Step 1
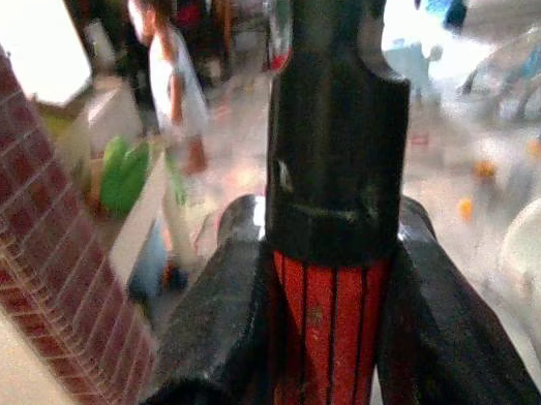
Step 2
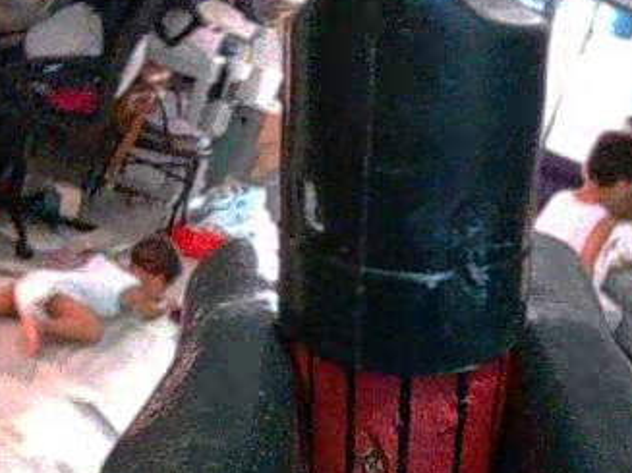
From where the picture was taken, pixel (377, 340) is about 0.07 m away.
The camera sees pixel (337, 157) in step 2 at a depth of 0.06 m.
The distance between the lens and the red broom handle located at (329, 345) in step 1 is 0.07 m.
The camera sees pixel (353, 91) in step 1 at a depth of 0.06 m.
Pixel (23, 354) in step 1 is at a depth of 0.63 m.
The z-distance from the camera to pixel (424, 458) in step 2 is 0.07 m.
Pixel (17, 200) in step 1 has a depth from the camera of 0.53 m.
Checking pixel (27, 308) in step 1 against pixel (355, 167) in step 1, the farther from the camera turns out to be pixel (27, 308) in step 1.
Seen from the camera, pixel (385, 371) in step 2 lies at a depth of 0.07 m.
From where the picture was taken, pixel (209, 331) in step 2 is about 0.08 m away.
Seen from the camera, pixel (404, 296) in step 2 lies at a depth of 0.06 m.
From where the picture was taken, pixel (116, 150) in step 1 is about 1.15 m away.
